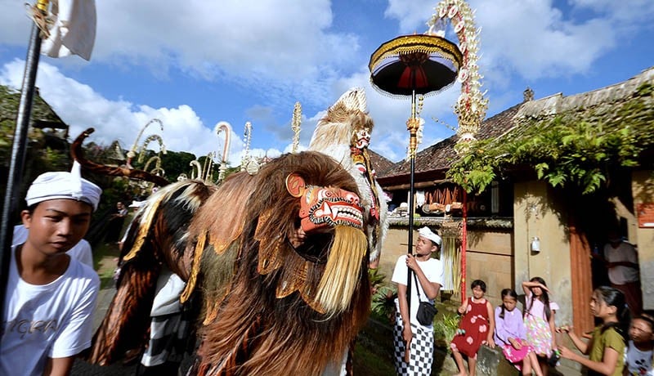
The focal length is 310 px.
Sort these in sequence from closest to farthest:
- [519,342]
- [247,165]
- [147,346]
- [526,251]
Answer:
[247,165], [147,346], [519,342], [526,251]

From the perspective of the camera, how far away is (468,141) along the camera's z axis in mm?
6051

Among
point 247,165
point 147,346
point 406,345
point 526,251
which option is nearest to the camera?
point 247,165

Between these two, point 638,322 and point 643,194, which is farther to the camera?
point 643,194

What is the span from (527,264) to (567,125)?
2.15 meters

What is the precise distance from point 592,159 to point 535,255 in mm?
1585

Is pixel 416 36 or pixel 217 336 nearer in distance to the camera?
pixel 217 336

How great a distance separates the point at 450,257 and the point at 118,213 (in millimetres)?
7226

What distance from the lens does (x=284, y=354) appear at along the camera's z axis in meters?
1.26

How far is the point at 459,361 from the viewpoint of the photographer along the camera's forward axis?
3.74 metres

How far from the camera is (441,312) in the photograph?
224 inches

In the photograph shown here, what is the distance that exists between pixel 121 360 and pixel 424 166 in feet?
24.9

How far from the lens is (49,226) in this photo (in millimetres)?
1330

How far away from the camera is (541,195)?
4.79m

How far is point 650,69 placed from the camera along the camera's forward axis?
434 centimetres

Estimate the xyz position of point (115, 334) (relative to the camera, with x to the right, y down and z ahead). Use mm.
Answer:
(-1459, 1013, 2111)

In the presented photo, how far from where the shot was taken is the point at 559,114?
185 inches

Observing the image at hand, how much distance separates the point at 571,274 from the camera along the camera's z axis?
187 inches

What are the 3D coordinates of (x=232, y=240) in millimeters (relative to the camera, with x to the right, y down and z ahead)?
(-423, 236, 1371)

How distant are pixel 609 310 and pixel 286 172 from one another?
3.31 m

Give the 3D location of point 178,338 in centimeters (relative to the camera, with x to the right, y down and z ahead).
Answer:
(-118, 120, 243)

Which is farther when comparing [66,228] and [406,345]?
[406,345]

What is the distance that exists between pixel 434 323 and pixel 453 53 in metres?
4.06
